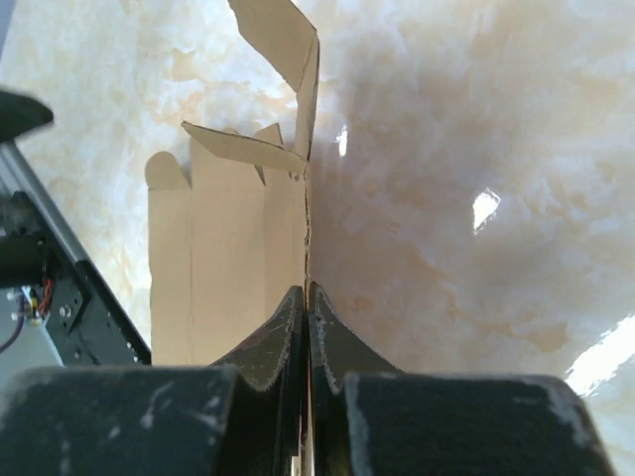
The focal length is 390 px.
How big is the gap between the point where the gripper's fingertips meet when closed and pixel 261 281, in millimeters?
165

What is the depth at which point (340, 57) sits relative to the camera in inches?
10.42

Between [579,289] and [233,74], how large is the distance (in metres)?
0.284

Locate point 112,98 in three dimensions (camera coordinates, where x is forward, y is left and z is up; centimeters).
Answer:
(39.9, 21.2, 14.8)

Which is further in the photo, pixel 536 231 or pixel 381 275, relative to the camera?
pixel 381 275

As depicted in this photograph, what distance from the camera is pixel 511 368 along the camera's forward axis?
0.222m

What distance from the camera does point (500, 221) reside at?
220 mm

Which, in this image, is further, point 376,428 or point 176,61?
point 176,61

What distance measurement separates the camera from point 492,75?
0.217 metres

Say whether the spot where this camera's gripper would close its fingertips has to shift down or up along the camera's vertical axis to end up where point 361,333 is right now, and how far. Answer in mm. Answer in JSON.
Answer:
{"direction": "down", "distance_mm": 44}

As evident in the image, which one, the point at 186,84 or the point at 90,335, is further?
the point at 90,335

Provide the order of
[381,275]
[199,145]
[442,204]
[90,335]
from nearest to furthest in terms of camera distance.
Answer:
1. [442,204]
2. [381,275]
3. [199,145]
4. [90,335]

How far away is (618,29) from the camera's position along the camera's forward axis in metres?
0.188

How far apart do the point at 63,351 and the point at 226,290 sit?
0.284 meters

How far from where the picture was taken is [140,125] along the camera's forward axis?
37.9cm

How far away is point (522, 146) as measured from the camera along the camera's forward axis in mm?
212

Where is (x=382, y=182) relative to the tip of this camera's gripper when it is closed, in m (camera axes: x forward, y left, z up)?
(0.106, -0.046, 0.058)

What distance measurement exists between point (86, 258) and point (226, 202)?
23.7 centimetres

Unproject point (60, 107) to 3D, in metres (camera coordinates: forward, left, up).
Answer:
(0.453, 0.303, 0.158)

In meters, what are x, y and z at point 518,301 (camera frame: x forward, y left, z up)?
(0.218, -0.113, -0.034)

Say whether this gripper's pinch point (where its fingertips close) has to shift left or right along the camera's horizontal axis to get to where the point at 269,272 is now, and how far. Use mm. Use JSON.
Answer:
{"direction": "left", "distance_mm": 34}

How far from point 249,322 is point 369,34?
0.759 feet

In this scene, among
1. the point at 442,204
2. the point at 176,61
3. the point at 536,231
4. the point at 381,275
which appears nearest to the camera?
the point at 536,231

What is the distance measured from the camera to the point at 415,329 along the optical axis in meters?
0.249

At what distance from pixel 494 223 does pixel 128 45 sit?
0.377m

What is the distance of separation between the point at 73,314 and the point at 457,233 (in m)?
0.430

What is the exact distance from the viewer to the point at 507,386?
3.3cm
